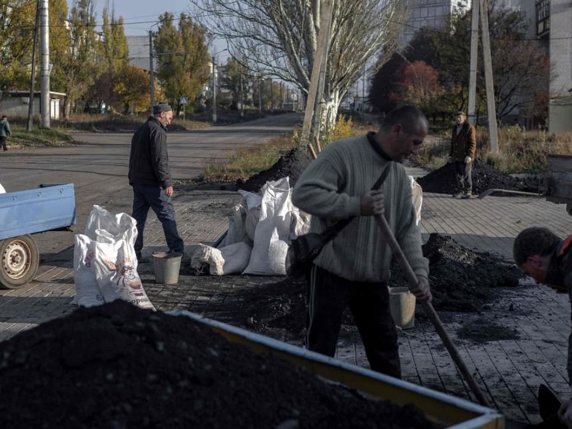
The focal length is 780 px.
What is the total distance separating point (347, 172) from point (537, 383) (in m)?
2.40

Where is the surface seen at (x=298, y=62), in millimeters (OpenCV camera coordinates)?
(457, -5432, 27705)

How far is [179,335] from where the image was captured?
3009mm

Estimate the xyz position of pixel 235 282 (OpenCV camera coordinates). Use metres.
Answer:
(-0.55, 0.74, 8.45)

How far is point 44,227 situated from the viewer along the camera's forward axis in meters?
8.16

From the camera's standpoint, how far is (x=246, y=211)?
356 inches

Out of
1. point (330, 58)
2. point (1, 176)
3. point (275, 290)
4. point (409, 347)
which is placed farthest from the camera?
point (330, 58)

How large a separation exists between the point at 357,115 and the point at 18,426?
7369cm

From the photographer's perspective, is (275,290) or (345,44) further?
(345,44)

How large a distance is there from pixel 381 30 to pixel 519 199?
18.9 meters

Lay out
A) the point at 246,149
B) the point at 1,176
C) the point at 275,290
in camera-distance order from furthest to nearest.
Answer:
the point at 246,149
the point at 1,176
the point at 275,290

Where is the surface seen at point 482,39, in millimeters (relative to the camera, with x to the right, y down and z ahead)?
(6484, -5778, 25583)

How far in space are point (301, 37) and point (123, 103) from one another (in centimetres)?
4472

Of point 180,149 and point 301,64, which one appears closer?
point 301,64

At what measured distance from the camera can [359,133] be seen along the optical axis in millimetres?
33041

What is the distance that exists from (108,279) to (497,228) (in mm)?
7720

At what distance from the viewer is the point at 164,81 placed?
75.0 meters

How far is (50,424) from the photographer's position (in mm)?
2449

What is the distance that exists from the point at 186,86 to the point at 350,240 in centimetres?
7157

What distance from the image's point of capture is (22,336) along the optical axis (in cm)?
301

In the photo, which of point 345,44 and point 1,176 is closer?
point 1,176

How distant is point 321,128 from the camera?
80.0 feet

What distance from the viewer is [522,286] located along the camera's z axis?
841cm
